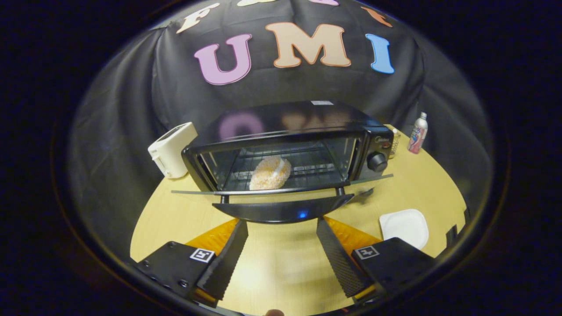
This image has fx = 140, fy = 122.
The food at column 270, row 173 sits 21.9cm from the camera.
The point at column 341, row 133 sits 17.3cm from the camera.
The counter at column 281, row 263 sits 19.3cm from the camera.
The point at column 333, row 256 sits 8.1cm from the camera.
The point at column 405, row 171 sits 33.6cm from the camera.
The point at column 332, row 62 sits 43.9cm from the camera.
